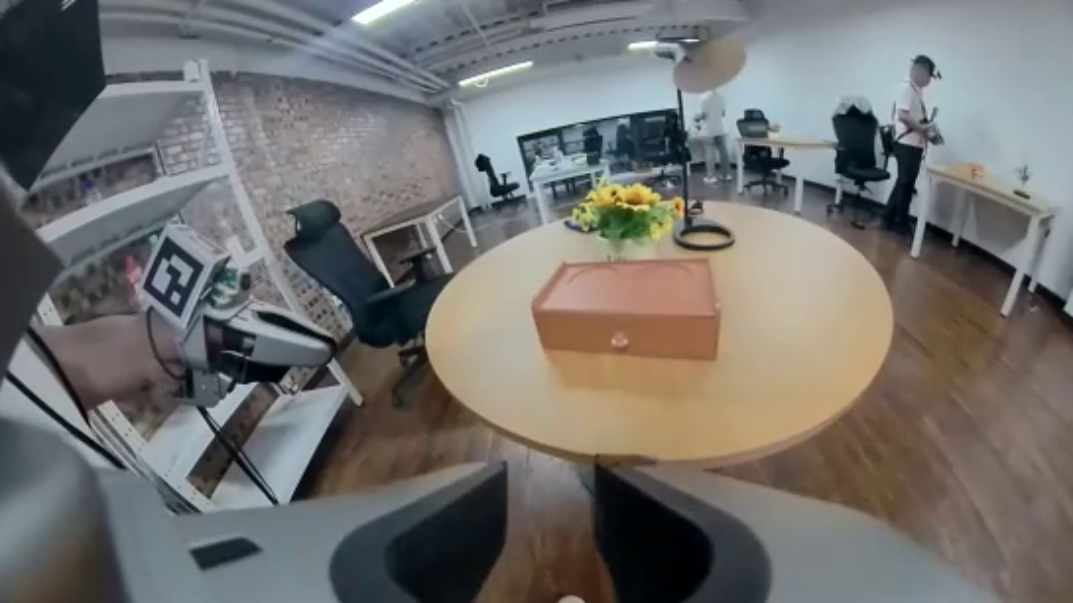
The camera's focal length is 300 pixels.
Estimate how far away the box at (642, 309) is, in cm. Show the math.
Physical size ≈ 23.2 cm
Endpoints: (532, 309), (719, 309)
Size in pixels = 719 - 532 = 187 px
Depth = focal length × physical size / size in pixels = 300 × 23.2 / 187 = 37.2 cm
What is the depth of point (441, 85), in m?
4.086
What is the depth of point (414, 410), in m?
1.438
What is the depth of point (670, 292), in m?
0.357
